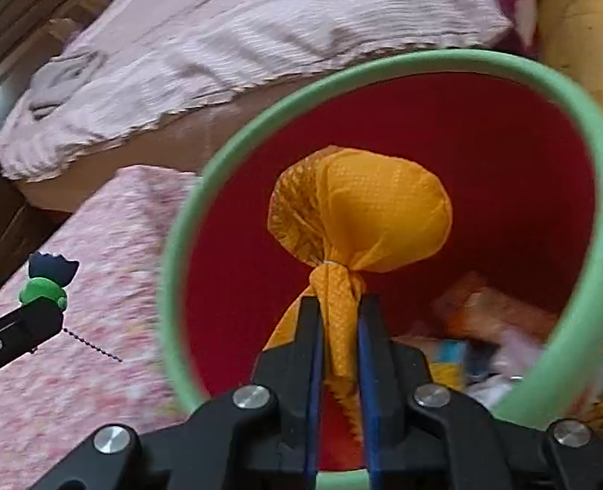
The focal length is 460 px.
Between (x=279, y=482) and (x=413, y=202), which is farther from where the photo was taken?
(x=413, y=202)

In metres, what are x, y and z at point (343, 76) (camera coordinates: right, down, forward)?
(0.026, -0.107, 0.277)

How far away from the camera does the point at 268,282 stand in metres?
0.314

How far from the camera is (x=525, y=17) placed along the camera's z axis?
0.766 m

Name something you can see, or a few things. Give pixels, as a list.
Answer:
- orange mesh pouch (360, 216)

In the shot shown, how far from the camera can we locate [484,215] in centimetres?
31.5

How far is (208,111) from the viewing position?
766 mm

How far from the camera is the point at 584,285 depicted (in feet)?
0.395

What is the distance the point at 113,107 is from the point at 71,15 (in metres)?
1.595

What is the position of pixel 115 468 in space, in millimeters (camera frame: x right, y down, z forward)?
(-30, 36, 63)

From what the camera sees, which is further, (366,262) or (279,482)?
(366,262)

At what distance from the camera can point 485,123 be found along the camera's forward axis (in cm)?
24.7

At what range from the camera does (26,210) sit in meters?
1.773

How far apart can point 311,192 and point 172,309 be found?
6.13 inches

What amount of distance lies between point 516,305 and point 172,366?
0.835 feet

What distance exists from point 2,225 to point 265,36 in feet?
5.408

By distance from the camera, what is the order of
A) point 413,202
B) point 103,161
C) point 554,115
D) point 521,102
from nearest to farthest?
1. point 413,202
2. point 554,115
3. point 521,102
4. point 103,161

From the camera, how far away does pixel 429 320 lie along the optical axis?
1.269 feet
